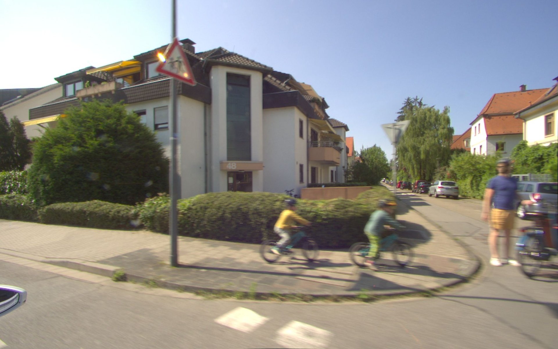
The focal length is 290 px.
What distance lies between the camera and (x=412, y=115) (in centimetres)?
4850

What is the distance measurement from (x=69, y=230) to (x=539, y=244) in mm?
11379

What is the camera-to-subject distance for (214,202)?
23.1ft

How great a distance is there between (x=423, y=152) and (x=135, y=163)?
43.6 m

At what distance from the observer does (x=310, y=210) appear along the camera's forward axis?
5982 mm

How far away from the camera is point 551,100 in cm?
2200

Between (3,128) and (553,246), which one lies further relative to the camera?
(3,128)

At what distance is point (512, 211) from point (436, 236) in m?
2.35

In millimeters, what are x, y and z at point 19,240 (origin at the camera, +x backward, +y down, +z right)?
(-7893, 1609, -7204)

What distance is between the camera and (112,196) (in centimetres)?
1064

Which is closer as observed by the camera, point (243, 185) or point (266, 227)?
point (266, 227)

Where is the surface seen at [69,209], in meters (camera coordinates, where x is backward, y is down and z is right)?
(-9.31, 0.93, -6.84)

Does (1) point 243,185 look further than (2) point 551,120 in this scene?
No

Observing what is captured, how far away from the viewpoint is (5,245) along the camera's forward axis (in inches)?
293

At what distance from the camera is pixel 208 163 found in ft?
54.1

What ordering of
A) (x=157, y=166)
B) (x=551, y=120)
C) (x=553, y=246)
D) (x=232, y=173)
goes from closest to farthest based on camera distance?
(x=553, y=246), (x=157, y=166), (x=232, y=173), (x=551, y=120)

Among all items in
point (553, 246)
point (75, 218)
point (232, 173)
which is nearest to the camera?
point (553, 246)

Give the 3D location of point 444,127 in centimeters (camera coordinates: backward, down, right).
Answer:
(-4763, -838, 2753)

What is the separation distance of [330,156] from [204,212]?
46.6ft

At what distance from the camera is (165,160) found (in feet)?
41.4

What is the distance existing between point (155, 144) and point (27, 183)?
5.49 metres

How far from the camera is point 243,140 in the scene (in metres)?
16.5

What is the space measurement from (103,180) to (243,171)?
701 cm
